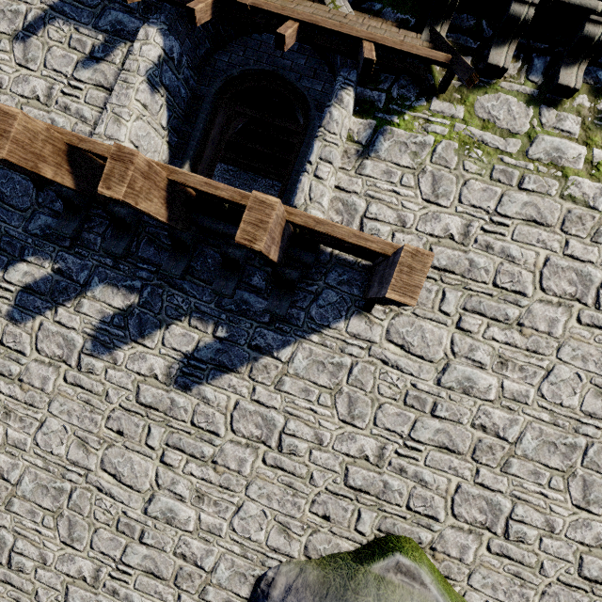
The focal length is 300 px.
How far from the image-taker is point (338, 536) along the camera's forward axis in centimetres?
459

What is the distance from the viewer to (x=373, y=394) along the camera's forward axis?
4.56m

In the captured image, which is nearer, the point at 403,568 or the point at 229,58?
the point at 403,568

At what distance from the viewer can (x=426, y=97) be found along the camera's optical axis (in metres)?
4.52

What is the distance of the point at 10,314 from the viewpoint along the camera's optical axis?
5027 millimetres

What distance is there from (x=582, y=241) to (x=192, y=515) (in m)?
7.20

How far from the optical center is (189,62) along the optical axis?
5465 millimetres

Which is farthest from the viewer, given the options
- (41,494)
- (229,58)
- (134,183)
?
(229,58)

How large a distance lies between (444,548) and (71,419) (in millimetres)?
6170

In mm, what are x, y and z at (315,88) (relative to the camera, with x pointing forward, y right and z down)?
(5684, 275, -4005)

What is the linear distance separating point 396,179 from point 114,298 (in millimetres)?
4835

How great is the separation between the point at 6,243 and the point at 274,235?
5.04 metres

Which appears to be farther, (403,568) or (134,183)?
(403,568)

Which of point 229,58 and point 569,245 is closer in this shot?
point 569,245

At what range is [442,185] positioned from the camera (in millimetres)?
4492

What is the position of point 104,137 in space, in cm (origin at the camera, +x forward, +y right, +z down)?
(470, -306, -255)

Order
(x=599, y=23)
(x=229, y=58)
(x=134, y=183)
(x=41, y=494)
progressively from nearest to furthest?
(x=134, y=183), (x=599, y=23), (x=41, y=494), (x=229, y=58)

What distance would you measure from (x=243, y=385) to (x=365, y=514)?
2.68 m

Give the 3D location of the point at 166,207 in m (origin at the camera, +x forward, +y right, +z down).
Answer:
(3.73, -1.66, -1.16)

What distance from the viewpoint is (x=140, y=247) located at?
486 cm

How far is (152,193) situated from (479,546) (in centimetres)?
654

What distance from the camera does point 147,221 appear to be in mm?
4852

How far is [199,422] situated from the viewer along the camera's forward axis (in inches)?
188
